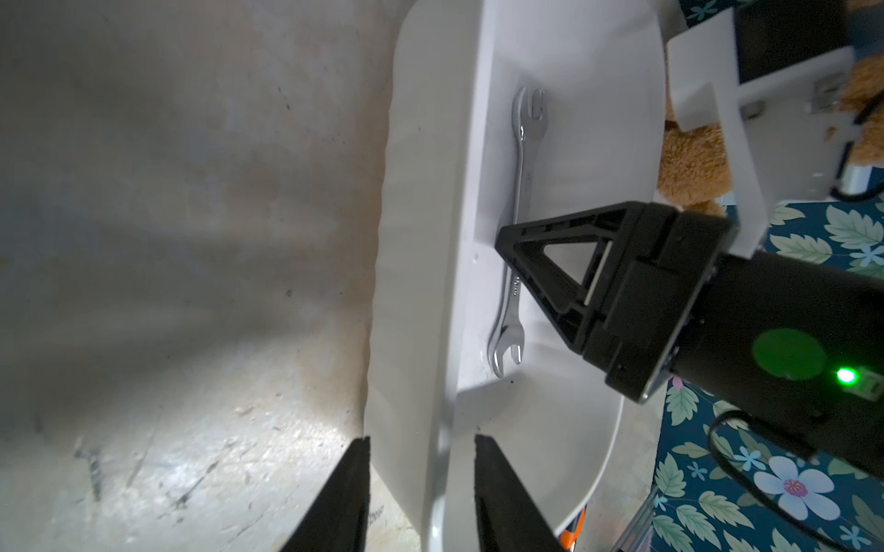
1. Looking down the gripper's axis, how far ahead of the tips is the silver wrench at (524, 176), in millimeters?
136 mm
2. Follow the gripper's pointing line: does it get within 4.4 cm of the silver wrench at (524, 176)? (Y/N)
N
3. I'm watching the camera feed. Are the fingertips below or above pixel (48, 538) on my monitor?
above
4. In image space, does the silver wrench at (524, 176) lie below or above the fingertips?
above
